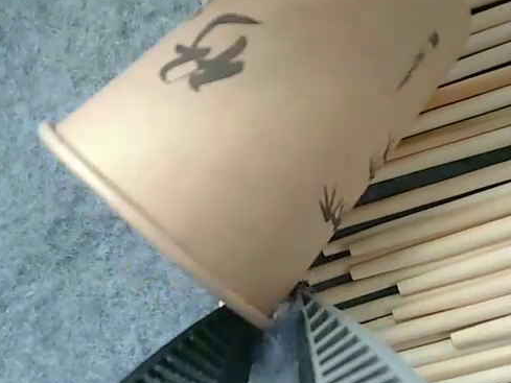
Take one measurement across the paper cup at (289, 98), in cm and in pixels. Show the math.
True size ≈ 5.3 cm
Endpoints: (191, 19), (377, 168)
Size in the image = sqrt((377 - 191)^2 + (168 - 19)^2) = 238 px
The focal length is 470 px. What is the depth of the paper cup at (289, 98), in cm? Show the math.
Depth = focal length * true size / size in the image = 470 * 5.3 / 238 = 10.5 cm
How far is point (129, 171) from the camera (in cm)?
9.1
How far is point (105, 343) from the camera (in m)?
0.187
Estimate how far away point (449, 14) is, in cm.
11.3
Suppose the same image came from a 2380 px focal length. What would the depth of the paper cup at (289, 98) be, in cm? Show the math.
Depth = focal length * true size / size in the image = 2380 * 5.3 / 238 = 53.0 cm
